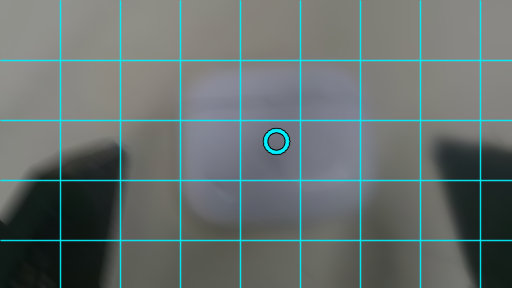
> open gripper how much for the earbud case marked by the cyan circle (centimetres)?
4.7 centimeters
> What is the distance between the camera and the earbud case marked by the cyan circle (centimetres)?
10.4 centimeters
